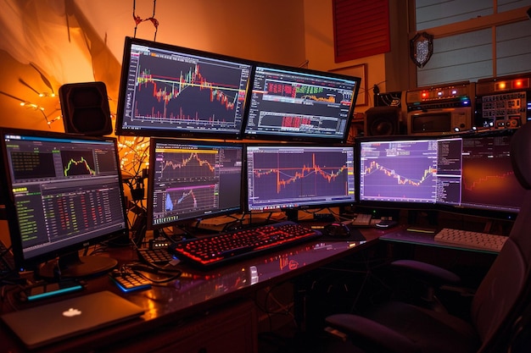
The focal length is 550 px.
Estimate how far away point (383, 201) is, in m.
2.402
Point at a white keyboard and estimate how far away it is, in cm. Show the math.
Location: (471, 239)
Edges: (435, 234), (504, 243)
Span in pixels = √((504 - 435)² + (243 - 234)²) = 70 px
True span ≈ 25.4 cm
Depth = focal length · true span / span in pixels = 550 · 25.4 / 70 = 199.6 cm
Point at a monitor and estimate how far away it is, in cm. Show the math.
Location: (440, 173)
Edges: (359, 168), (518, 183)
Span in pixels = √((518 - 359)² + (183 - 168)²) = 160 px
True span ≈ 66.1 cm
Depth = focal length · true span / span in pixels = 550 · 66.1 / 160 = 227.2 cm
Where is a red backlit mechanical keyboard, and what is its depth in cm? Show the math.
Location: (242, 243)
Edges: (170, 251), (318, 231)
Span in pixels = √((318 - 170)² + (251 - 231)²) = 149 px
True span ≈ 50.1 cm
Depth = focal length · true span / span in pixels = 550 · 50.1 / 149 = 184.9 cm
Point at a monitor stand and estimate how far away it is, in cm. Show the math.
Location: (76, 267)
Edges: (38, 270), (117, 262)
Span in pixels = √((117 - 38)² + (270 - 262)²) = 79 px
True span ≈ 24.2 cm
Depth = focal length · true span / span in pixels = 550 · 24.2 / 79 = 168.5 cm
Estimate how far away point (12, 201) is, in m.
1.445
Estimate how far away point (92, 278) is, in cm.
162.5
